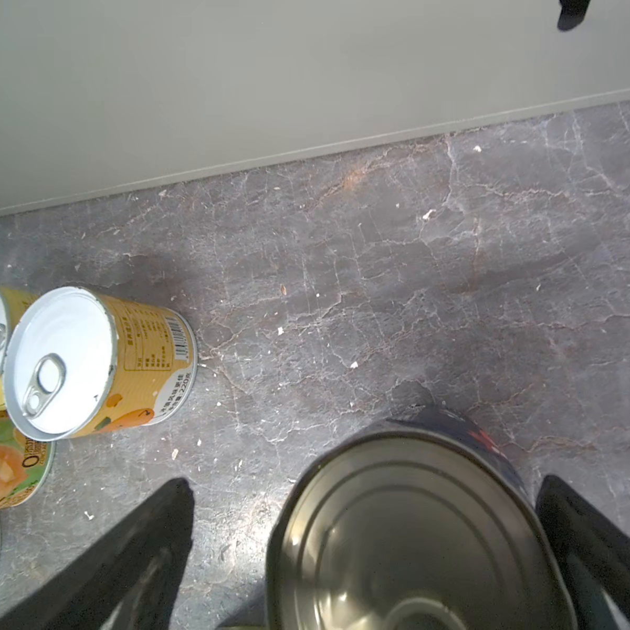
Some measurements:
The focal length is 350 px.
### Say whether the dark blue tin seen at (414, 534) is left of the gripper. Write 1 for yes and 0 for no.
0

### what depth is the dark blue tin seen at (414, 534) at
8.1 centimeters

